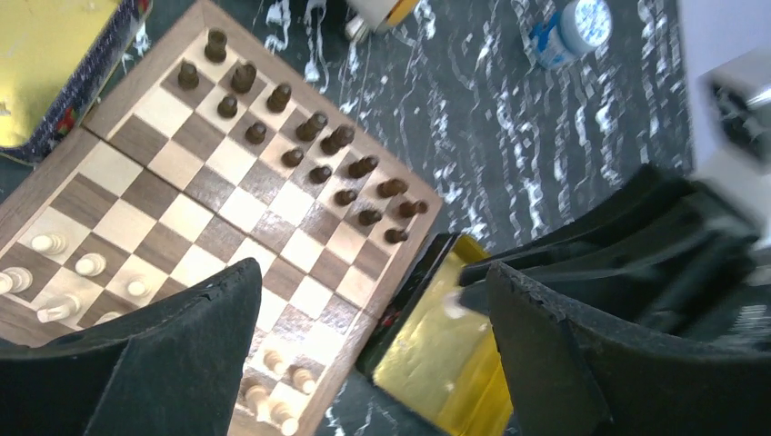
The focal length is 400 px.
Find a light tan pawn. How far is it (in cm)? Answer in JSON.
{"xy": [60, 308], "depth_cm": 24.2}
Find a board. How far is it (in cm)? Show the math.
Position in the image: (159, 173)
Edge pixels: (68, 136), (347, 371)
Apparent size = √((347 − 68)² + (371 − 136)²) = 365 px
Actual size ≈ 28.8 cm
Distance = focal length × actual size / apparent size = 400 × 28.8 / 365 = 31.6 cm
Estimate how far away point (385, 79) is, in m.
0.420
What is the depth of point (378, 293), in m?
0.377
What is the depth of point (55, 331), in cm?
26.9
